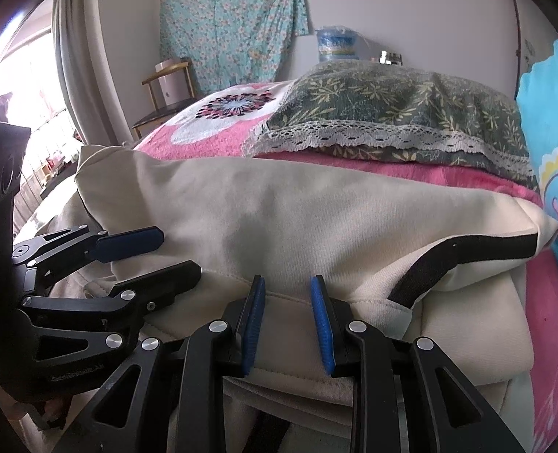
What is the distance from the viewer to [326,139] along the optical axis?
0.609 ft

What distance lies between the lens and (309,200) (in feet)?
0.442

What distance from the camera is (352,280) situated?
107 mm

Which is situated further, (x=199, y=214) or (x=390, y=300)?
(x=199, y=214)

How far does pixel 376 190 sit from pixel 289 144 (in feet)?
0.331

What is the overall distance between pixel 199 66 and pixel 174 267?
6.501 ft

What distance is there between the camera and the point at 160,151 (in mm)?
253

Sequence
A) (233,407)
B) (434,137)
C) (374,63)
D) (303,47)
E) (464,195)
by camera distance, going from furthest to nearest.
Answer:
(303,47)
(374,63)
(434,137)
(464,195)
(233,407)

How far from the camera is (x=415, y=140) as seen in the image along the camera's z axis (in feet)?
0.558

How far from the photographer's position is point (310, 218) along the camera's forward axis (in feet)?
0.425

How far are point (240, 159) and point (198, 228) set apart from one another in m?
0.064

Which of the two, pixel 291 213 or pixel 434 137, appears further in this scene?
pixel 434 137

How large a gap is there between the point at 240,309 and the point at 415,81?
31.5 cm

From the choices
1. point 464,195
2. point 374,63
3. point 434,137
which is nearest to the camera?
point 464,195

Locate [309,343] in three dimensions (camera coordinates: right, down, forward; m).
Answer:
(0.014, 0.053, 0.092)

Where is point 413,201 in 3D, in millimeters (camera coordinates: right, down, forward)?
(80, -15, 117)

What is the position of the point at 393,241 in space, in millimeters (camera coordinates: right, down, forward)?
(61, 8, 110)

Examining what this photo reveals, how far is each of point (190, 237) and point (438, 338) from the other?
0.509 ft

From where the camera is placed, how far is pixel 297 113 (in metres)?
0.198

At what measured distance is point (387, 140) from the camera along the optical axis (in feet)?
0.570

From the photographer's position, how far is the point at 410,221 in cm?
11.1

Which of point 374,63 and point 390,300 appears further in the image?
point 374,63

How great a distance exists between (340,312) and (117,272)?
140 millimetres
